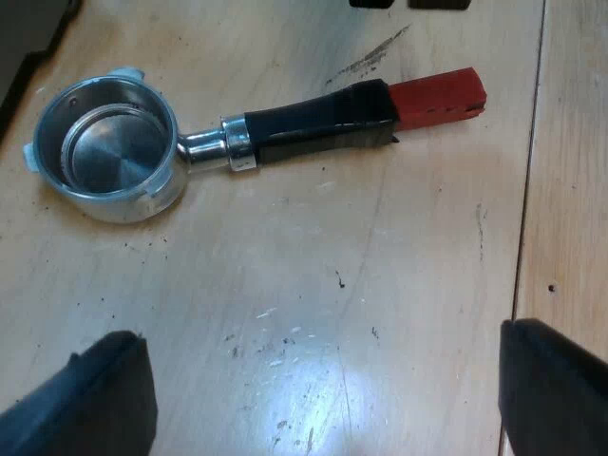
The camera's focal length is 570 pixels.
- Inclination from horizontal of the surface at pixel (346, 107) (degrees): 5
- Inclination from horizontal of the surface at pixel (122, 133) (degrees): 14
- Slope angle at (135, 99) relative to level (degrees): 75
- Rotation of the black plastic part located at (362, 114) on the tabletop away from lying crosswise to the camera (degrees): 13
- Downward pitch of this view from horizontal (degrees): 66
